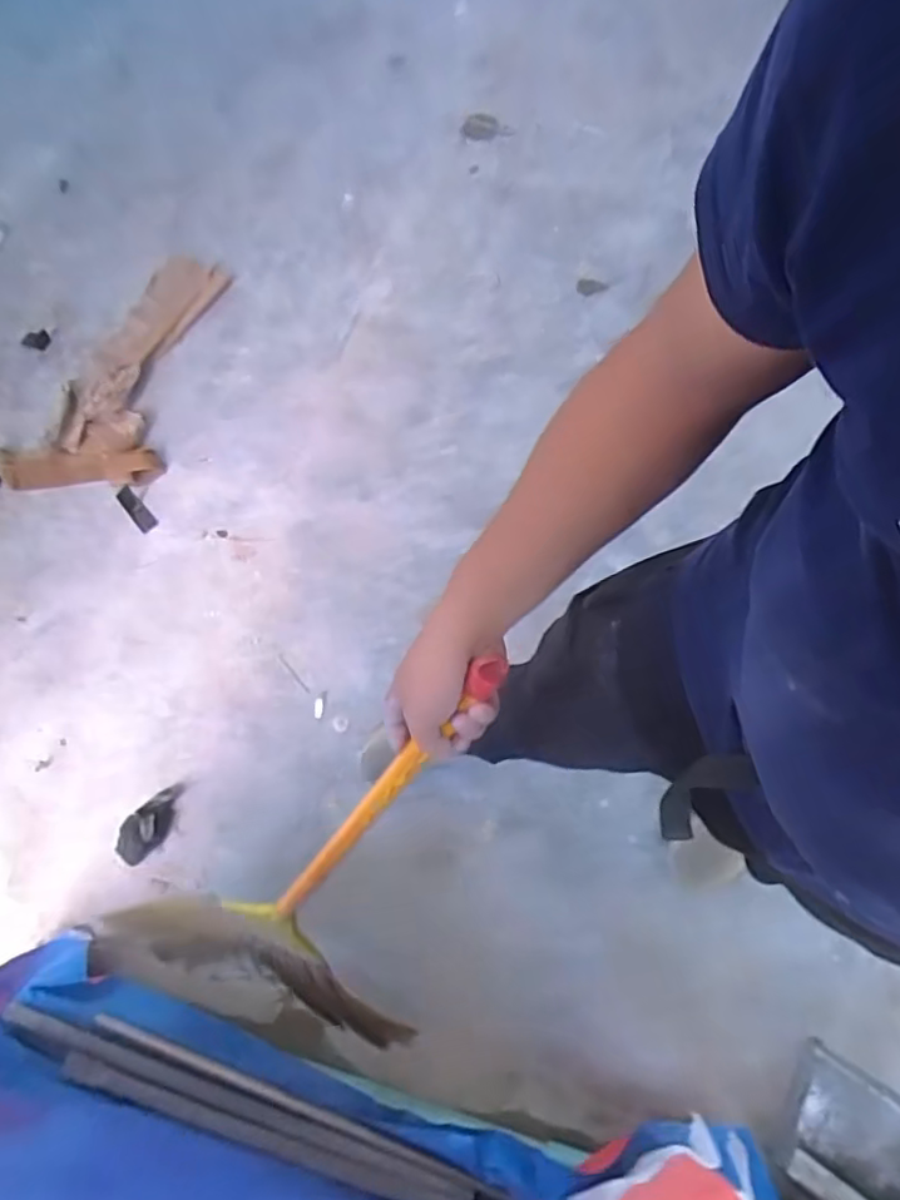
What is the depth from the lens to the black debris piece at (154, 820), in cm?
130.9
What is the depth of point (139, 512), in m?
1.500
